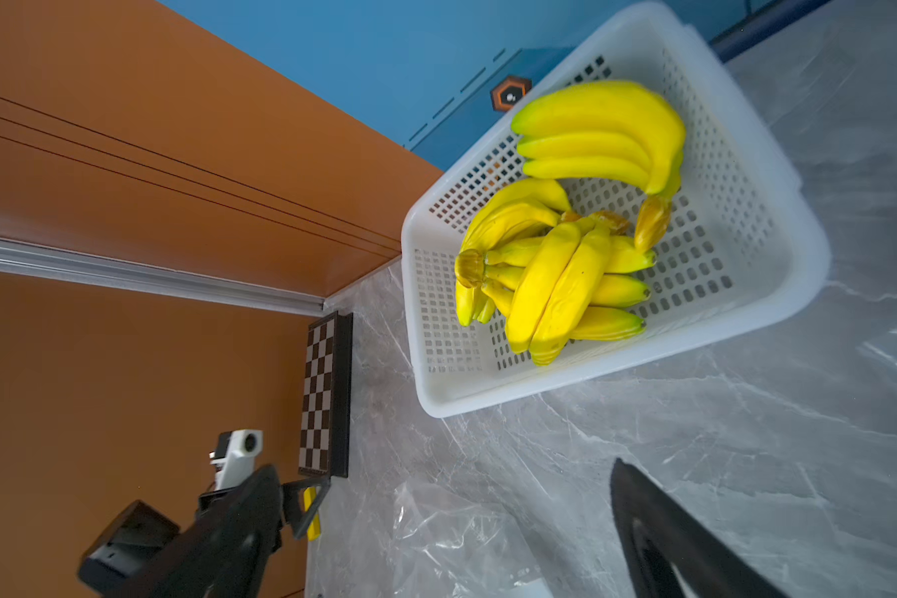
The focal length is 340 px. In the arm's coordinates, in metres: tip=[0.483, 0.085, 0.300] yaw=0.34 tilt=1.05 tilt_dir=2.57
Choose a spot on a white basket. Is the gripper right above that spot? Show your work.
White basket: at (740, 270)
Where the gripper would land: (694, 431)
Error right in the picture ~ 0.054 m
Error up in the picture ~ 0.119 m
Picture right, in the arm's axes = (cos(yaw), sin(yaw)) = (cos(0.34), sin(0.34)) = (0.943, 0.333)
Picture up, in the arm's axes = (-sin(yaw), cos(yaw)) = (-0.333, 0.943)
Move = error right * picture right + error up * picture up = 0.054 * (0.943, 0.333) + 0.119 * (-0.333, 0.943) = (0.011, 0.130) m
New position = tip + move = (0.483, 0.085) + (0.011, 0.130) = (0.494, 0.215) m
Length of the move = sqrt(0.011**2 + 0.130**2) = 0.130 m
Lined up (within 0.02 m)? 0.130 >= 0.02, so no
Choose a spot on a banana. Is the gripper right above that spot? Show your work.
Banana: at (557, 247)
Where the gripper would land: (694, 431)
Error right in the picture ~ -0.058 m
Error up in the picture ~ 0.145 m
Picture right, in the arm's axes = (cos(yaw), sin(yaw)) = (cos(0.34), sin(0.34)) = (0.943, 0.333)
Picture up, in the arm's axes = (-sin(yaw), cos(yaw)) = (-0.333, 0.943)
Move = error right * picture right + error up * picture up = -0.058 * (0.943, 0.333) + 0.145 * (-0.333, 0.943) = (-0.103, 0.117) m
New position = tip + move = (0.483, 0.085) + (-0.103, 0.117) = (0.380, 0.202) m
Length of the move = sqrt((-0.103)**2 + 0.117**2) = 0.156 m
Lined up (within 0.02 m)? 0.156 >= 0.02, so no
